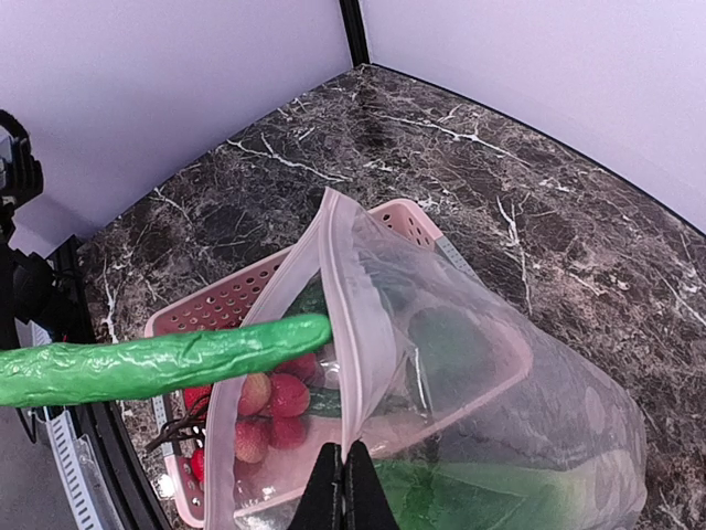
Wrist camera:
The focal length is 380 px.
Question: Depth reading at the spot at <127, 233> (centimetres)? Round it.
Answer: 56 cm.

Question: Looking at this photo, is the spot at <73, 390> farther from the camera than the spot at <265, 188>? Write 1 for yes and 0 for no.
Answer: 0

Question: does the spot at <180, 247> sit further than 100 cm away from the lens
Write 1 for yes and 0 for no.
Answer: 0

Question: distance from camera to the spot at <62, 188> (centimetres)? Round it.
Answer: 54 cm.

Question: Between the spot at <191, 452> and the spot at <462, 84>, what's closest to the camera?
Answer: The spot at <191, 452>.

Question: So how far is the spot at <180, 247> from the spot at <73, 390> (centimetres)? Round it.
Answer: 42 cm.

